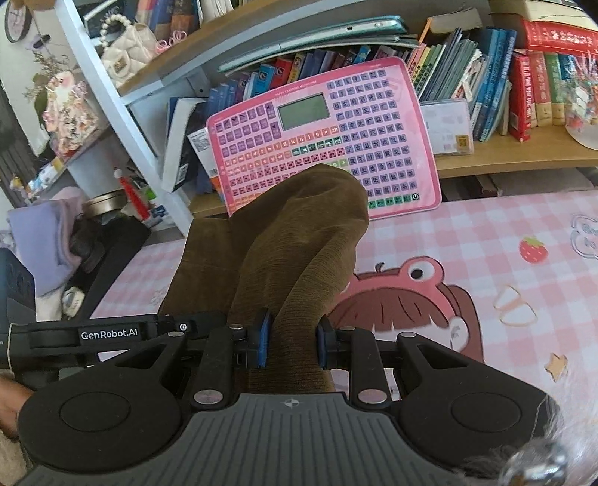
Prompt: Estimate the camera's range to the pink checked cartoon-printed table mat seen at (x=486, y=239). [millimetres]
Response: 263 millimetres

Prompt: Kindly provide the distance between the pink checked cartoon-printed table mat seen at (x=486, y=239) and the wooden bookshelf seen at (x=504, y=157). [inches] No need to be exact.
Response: 6 inches

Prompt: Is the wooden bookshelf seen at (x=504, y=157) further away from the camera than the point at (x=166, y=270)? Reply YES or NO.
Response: NO

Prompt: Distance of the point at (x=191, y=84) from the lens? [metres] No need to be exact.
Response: 0.59 metres

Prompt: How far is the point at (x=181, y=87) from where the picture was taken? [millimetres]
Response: 559 millimetres

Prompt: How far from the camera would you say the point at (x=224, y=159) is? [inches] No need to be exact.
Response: 16 inches

